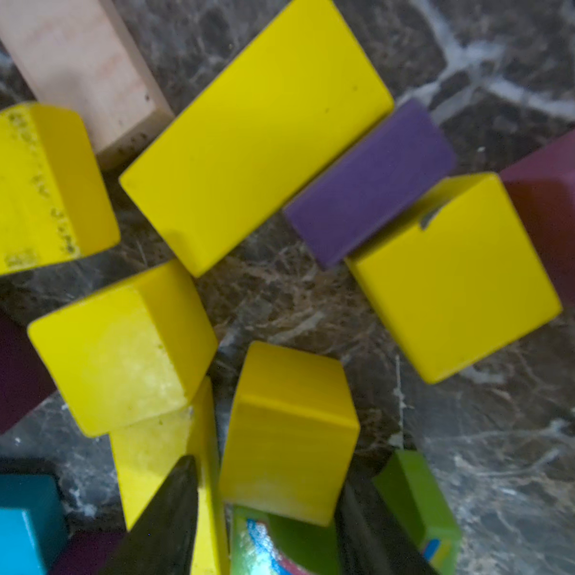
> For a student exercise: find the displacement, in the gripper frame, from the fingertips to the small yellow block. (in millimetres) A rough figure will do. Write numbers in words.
Right by five millimetres, up by twenty-four millimetres, back by seven millimetres
